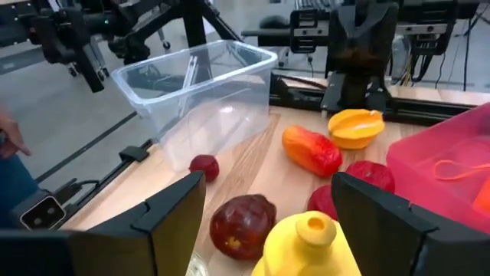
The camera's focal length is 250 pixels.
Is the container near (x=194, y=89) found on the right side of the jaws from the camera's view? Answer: no
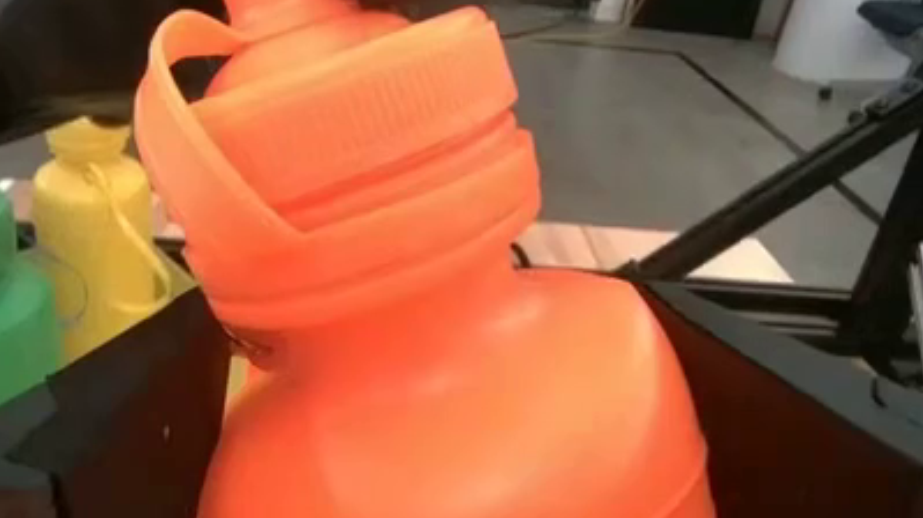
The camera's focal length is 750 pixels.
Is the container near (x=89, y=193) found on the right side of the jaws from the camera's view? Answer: no
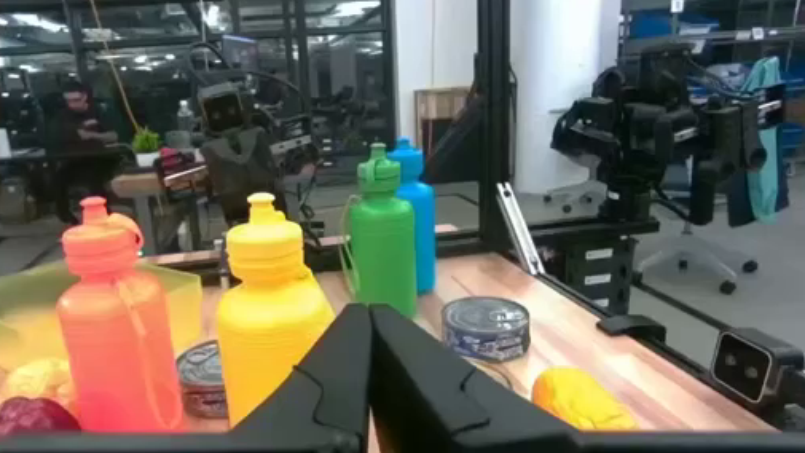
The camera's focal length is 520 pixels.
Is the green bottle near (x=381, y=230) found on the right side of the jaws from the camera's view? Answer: yes
